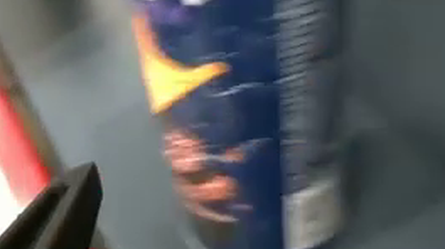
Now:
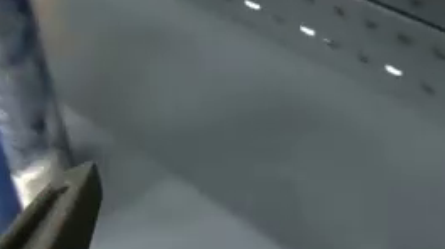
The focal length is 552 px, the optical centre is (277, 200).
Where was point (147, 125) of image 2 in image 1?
[429, 112]
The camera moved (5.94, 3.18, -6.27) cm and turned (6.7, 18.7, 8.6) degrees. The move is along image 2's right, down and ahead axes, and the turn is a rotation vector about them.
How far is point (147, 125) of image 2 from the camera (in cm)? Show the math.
Match in image 1: (429, 112)
Lens distortion: small
With the camera's turn undone = (429, 112) rotated by (-6.7, -18.7, -8.6) degrees = (236, 172)
Shift in x = 236 - 147 = 89 px
Pixels from centre = 236 - 277 = -41 px
Depth = (focal length × move right - pixels from centre × move ahead) / shift = (552 × 5.94 - (-41) × (-6.27)) / 89 = (3278.88 - 257.07) / 89 = 3021.81 / 89 = 34.0 cm
